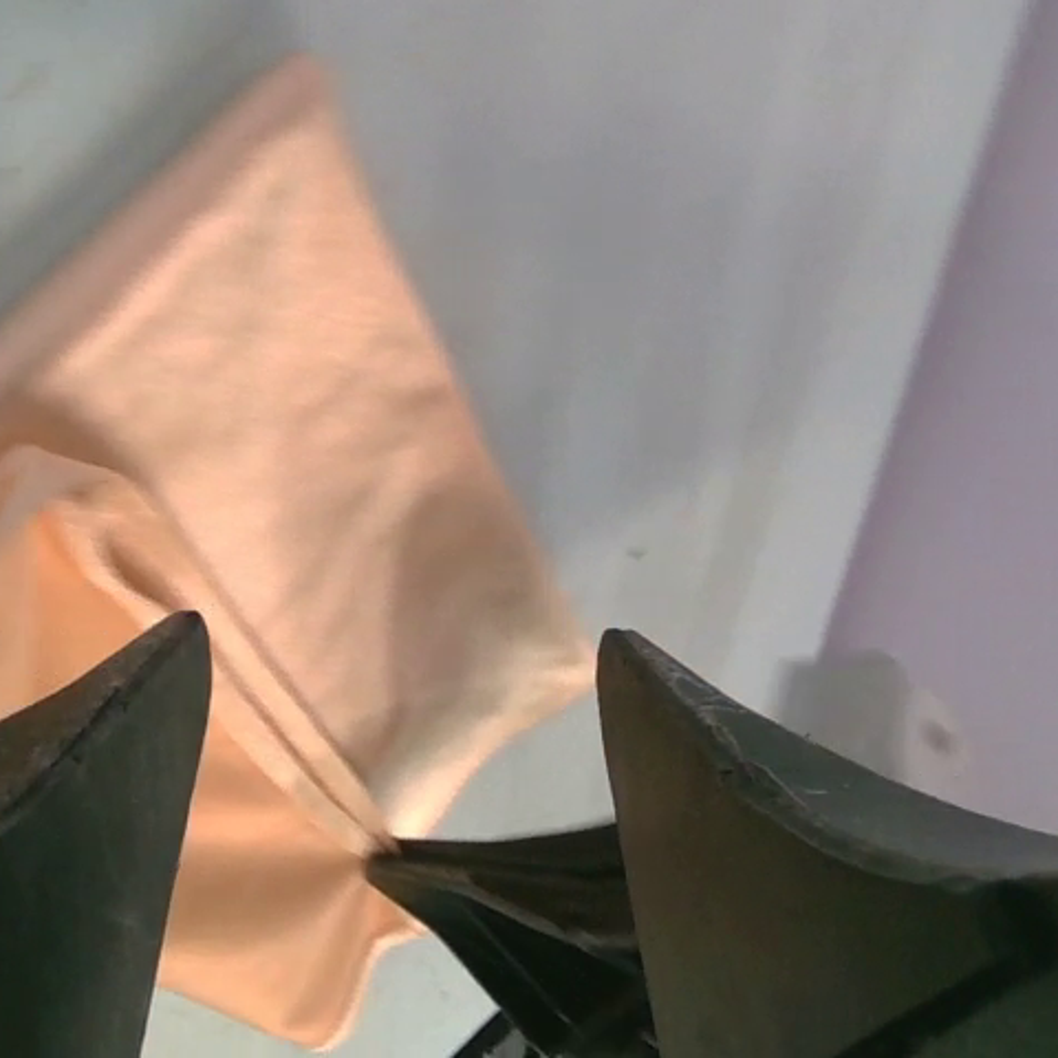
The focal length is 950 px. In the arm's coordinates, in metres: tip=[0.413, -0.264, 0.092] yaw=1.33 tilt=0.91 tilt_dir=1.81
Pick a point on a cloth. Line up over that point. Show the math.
Cloth: at (197, 446)
Spot straight below the gripper: (159, 519)
Offset right in the picture ≈ 0.015 m
Offset up in the picture ≈ 0.009 m
Picture right, in the arm's axes = (cos(yaw), sin(yaw)) = (cos(1.33), sin(1.33)) = (0.238, 0.971)
Picture up, in the arm's axes = (-sin(yaw), cos(yaw)) = (-0.971, 0.238)
Move = offset right × picture right + offset up × picture up = 0.015 × (0.238, 0.971) + 0.009 × (-0.971, 0.238) = (-0.005, 0.017) m
New position = tip + move = (0.413, -0.264) + (-0.005, 0.017) = (0.408, -0.247) m
Distance to move = √((-0.005)² + 0.017²) = 0.018 m
Lined up already (within 0.02 m)? 0.018 < 0.02, so yes
